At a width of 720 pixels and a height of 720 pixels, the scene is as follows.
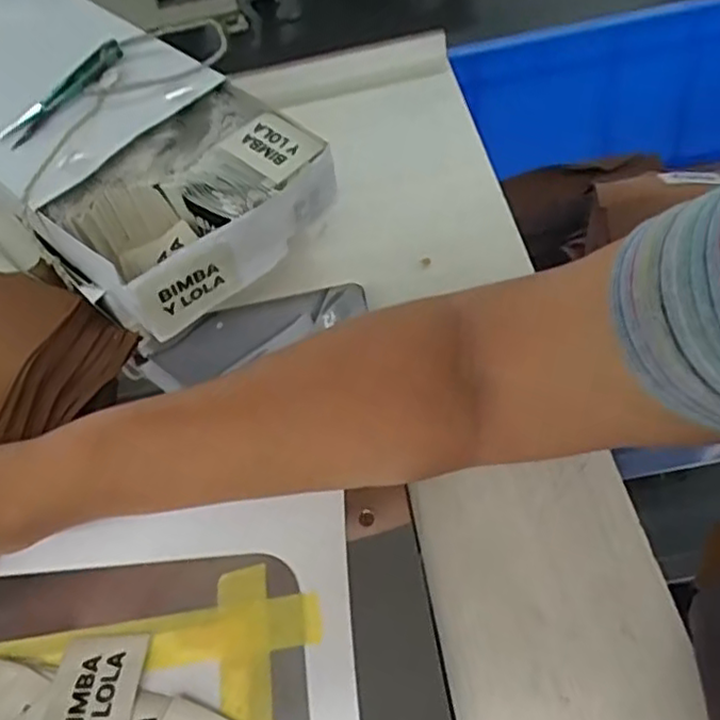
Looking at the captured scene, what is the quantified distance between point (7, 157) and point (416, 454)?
333 mm

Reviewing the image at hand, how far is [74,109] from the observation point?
47.7 cm

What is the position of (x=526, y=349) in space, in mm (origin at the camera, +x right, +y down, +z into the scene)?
(73, -4, 306)

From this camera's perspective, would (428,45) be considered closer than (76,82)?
No

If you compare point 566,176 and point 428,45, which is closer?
point 428,45

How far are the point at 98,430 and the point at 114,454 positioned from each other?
0.048 ft

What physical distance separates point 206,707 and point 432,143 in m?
0.40

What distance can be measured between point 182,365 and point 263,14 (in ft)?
8.03

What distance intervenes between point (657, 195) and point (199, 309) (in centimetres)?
47.9

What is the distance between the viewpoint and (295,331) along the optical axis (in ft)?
1.67

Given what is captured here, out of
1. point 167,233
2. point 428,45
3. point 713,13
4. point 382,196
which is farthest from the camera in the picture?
point 713,13

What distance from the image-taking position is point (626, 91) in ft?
2.63

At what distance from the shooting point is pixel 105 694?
319 mm

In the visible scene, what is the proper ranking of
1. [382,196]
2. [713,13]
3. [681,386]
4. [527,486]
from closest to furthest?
[681,386] → [527,486] → [382,196] → [713,13]

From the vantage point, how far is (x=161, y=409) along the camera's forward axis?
1.073 feet

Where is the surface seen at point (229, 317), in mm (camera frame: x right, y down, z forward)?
(-90, -29, 485)

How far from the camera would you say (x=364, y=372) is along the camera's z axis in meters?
0.34

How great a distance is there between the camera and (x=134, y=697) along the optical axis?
12.54 inches

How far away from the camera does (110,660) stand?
1.081 feet

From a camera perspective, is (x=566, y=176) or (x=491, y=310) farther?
(x=566, y=176)

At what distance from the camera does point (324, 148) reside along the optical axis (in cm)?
43.4

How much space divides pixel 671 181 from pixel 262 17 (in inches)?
90.45

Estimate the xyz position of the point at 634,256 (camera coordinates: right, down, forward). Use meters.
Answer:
(0.107, -0.041, 0.274)
